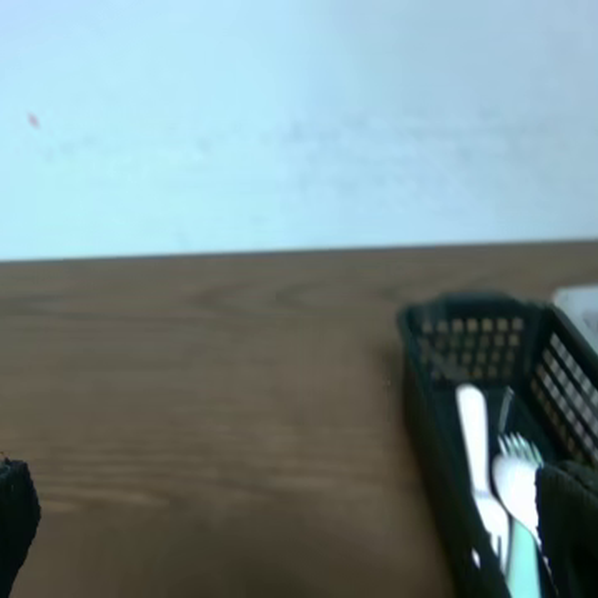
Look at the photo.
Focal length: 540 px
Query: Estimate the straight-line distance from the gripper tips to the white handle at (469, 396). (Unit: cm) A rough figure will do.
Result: 37
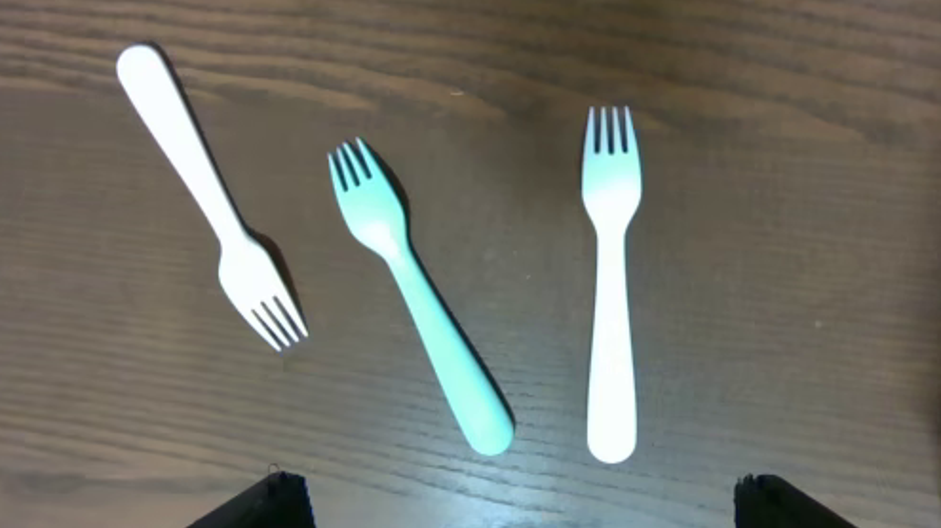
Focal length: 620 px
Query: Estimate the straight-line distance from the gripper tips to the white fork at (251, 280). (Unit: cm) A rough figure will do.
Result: 23
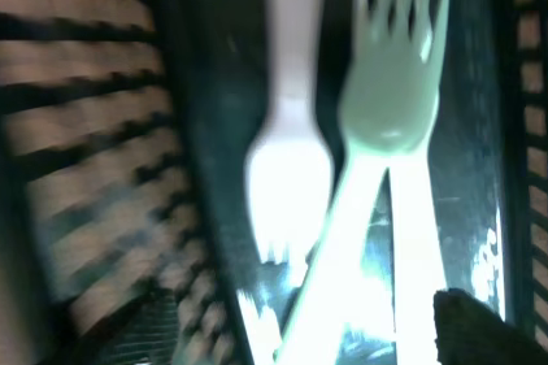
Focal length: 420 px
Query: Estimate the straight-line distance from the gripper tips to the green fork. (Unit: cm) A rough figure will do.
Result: 7
